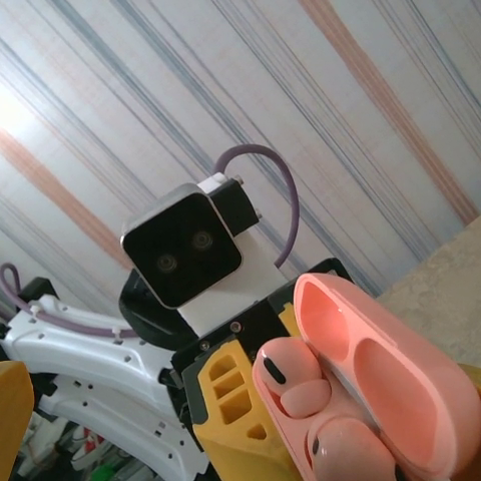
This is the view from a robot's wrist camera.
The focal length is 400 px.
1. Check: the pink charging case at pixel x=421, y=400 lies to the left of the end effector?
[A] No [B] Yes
[A] No
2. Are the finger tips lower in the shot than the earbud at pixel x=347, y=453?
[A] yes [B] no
[B] no
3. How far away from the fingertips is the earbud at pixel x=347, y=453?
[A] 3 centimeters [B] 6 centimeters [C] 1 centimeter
[A] 3 centimeters
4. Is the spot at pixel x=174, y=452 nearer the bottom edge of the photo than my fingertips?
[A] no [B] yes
[B] yes
